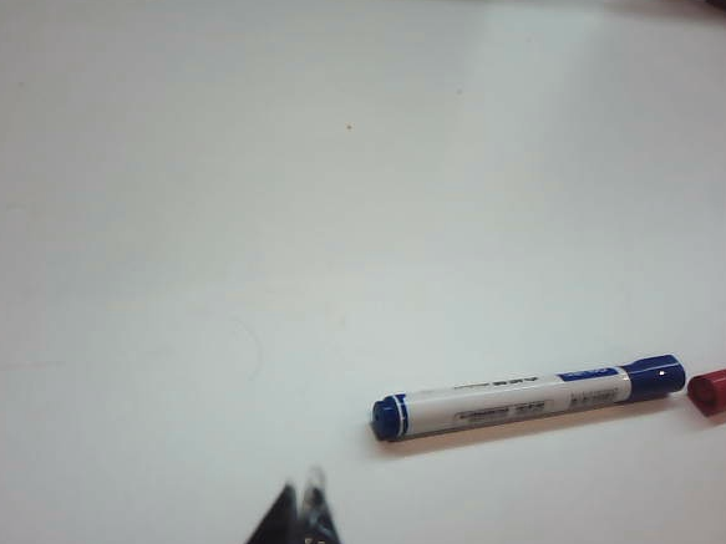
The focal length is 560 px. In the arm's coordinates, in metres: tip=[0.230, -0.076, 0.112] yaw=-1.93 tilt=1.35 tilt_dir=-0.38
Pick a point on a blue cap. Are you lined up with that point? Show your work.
Blue cap: pixel (659, 375)
Going straight down, the gripper lands: below the picture
Error right in the picture ≈ 0.152 m
Error up in the picture ≈ 0.114 m
Picture right, in the arm's axes = (cos(yaw), sin(yaw)) = (cos(-1.93), sin(-1.93)) = (-0.352, -0.936)
Picture up, in the arm's axes = (-sin(yaw), cos(yaw)) = (0.936, -0.352)
Move = error right × picture right + error up × picture up = 0.152 × (-0.352, -0.936) + 0.114 × (0.936, -0.352) = (0.053, -0.182) m
Target = tip + move = (0.230, -0.076) + (0.053, -0.182) = (0.283, -0.258) m
Length of the move = √(0.053² + (-0.182)²) = 0.190 m
Lined up (within 0.02 m)? 0.190 ≥ 0.02, so no
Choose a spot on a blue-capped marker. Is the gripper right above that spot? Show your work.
Blue-capped marker: pixel (437, 411)
Going straight down, the gripper lands: below the picture
Error right in the picture ≈ 0.049 m
Error up in the picture ≈ 0.079 m
Picture right, in the arm's axes = (cos(yaw), sin(yaw)) = (cos(-1.93), sin(-1.93)) = (-0.352, -0.936)
Picture up, in the arm's axes = (-sin(yaw), cos(yaw)) = (0.936, -0.352)
Move = error right × picture right + error up × picture up = 0.049 × (-0.352, -0.936) + 0.079 × (0.936, -0.352) = (0.057, -0.074) m
Target = tip + move = (0.230, -0.076) + (0.057, -0.074) = (0.287, -0.150) m
Length of the move = √(0.057² + (-0.074)²) = 0.093 m
Lined up (within 0.02 m)? 0.093 ≥ 0.02, so no
